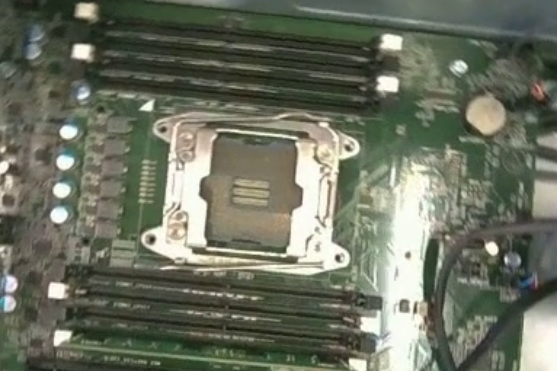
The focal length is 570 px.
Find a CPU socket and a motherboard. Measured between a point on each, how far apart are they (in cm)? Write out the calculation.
CPU socket: pixel (250, 185), depth ≈ 28.5 cm
Motherboard: pixel (179, 207), depth ≈ 28.4 cm
Gap in the image plane ≈ 3.7 cm
Depth gap = 28.5 − 28.4 = 0.1 cm
Straight-line distance = √(gap in the image plane² + depth gap²) = √(3.7² + 0.1²) = 3.7 cm
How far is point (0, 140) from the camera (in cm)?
28.8
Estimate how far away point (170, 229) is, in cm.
28.1
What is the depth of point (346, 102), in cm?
28.6
